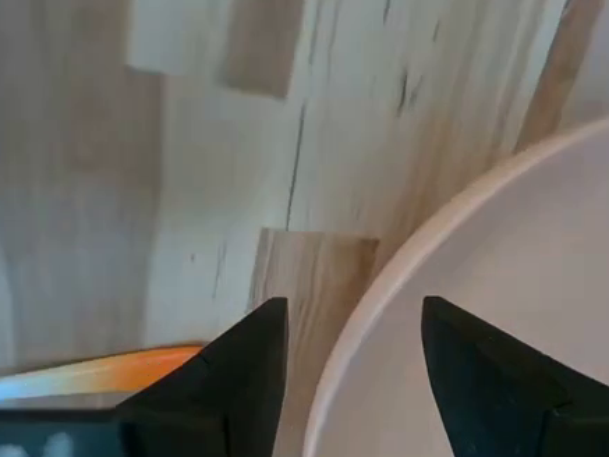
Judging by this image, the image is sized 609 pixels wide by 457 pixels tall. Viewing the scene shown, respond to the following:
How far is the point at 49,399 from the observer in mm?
138

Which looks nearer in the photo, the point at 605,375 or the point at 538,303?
the point at 538,303

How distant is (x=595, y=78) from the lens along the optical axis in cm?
16.0

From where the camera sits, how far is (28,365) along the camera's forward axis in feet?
0.440

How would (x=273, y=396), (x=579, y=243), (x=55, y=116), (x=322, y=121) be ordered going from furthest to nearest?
(x=579, y=243), (x=322, y=121), (x=55, y=116), (x=273, y=396)

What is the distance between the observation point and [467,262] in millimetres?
154

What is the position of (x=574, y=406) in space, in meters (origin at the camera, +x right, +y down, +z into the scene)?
(0.035, 0.023, 0.057)

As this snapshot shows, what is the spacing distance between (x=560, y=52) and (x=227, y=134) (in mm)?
117

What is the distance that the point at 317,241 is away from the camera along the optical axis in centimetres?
14.9

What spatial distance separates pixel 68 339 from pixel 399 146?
0.118 metres

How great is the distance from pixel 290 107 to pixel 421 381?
0.373 feet

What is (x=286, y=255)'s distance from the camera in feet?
0.484

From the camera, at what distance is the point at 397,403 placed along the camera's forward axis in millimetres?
170

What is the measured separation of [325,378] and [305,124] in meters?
0.080

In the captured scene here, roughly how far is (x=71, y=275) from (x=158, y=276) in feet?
0.076

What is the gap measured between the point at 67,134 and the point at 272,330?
7.7 centimetres

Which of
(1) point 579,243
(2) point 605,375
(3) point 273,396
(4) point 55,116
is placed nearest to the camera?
(3) point 273,396

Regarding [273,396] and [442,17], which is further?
[442,17]

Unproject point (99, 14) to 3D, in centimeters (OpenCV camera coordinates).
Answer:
(-4.9, -5.1, 11.1)

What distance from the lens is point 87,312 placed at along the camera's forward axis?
0.134 meters

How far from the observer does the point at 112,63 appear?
0.377 ft

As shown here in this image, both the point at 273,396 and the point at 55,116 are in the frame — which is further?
the point at 55,116

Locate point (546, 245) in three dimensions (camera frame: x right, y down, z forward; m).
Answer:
(0.091, 0.007, 0.166)
